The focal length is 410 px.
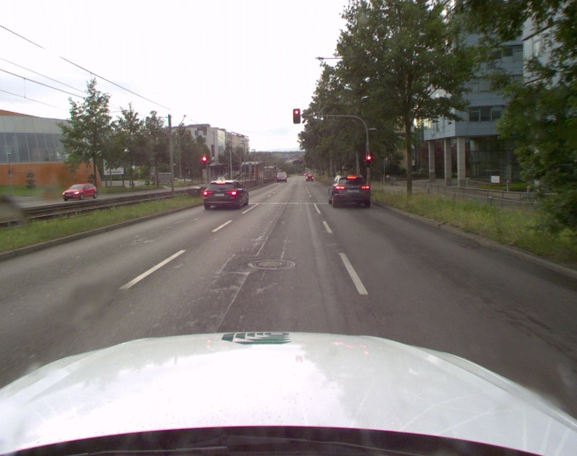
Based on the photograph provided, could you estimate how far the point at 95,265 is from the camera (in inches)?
280

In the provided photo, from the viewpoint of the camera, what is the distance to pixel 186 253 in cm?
827

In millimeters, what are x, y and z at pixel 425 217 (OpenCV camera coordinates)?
(4534, -424, 14472)

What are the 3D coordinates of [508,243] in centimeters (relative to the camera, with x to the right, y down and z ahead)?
(436, 26, 884)

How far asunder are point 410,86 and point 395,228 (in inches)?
442

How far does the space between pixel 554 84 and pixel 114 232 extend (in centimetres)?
1055

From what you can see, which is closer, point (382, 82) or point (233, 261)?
point (233, 261)

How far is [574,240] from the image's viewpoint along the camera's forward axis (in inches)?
275

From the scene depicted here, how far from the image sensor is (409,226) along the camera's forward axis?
13.0 meters

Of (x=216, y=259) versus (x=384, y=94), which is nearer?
(x=216, y=259)

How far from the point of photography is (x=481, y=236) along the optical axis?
1000 centimetres

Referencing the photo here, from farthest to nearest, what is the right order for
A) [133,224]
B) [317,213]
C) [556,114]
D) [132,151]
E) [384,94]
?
1. [132,151]
2. [384,94]
3. [317,213]
4. [133,224]
5. [556,114]

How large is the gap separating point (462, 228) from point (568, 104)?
17.6 ft

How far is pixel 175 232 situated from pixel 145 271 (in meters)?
4.78

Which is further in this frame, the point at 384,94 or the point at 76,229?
the point at 384,94

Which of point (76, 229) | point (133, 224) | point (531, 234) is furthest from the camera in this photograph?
point (133, 224)

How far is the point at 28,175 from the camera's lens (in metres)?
52.5

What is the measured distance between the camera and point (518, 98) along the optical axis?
7.62 metres

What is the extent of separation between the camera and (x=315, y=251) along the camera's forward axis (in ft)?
28.9

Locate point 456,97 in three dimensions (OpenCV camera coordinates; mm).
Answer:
(7897, -6216, 19853)

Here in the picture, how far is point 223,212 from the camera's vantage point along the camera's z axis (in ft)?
57.7

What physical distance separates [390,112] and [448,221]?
34.3 feet

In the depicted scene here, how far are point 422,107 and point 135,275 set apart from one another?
1678 centimetres
